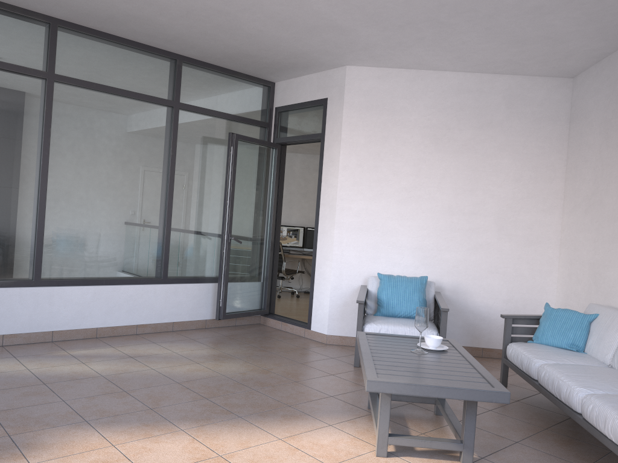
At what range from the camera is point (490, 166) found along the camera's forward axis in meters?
5.47

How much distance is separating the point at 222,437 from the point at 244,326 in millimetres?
3200

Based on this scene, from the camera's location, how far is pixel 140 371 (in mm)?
4139

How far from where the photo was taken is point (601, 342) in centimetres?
388

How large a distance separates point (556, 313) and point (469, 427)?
1820 millimetres

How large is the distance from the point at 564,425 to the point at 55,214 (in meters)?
4.47

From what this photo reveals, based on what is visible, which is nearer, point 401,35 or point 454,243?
point 401,35

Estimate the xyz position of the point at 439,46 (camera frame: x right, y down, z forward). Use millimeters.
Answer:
(1158, -1653, 4766)

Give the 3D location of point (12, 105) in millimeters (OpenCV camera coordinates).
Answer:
(-2539, -1077, 4582)

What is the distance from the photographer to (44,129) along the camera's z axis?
4741 mm

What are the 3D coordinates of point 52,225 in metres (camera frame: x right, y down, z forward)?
(-2.33, -0.06, 4.85)

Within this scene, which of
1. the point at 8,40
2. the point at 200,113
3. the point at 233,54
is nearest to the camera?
the point at 8,40

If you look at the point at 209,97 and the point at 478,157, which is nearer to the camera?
the point at 478,157

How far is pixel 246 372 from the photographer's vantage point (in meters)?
4.31

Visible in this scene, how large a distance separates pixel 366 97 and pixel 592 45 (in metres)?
2.08

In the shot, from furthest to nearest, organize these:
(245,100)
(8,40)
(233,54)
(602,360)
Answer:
(245,100), (233,54), (8,40), (602,360)

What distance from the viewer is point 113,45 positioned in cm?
513

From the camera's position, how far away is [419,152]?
18.0 feet

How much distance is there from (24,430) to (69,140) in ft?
9.32

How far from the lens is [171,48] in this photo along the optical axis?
17.7ft

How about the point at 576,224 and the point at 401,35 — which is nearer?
the point at 401,35

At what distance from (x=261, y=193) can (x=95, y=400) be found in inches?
126

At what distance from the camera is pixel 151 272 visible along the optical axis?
5.52 metres
